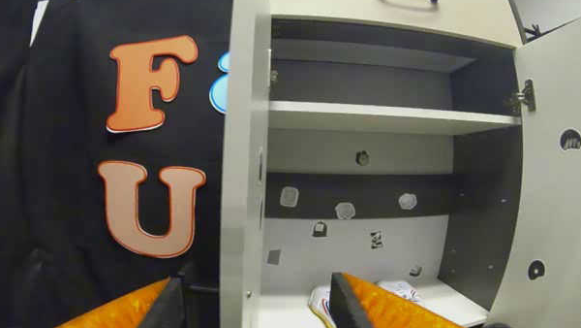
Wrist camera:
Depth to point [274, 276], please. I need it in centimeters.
Point [274, 276] sits about 64.6 centimeters away.
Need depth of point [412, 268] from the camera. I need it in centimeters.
Approximately 71.0 centimeters.
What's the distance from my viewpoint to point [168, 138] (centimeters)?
That's 74.5 centimeters.
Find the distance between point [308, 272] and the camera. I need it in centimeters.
Depth: 65.5 centimeters.
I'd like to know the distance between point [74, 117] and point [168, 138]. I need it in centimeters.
approx 29.6 centimeters
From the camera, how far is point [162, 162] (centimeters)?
I'd say 74.4 centimeters.
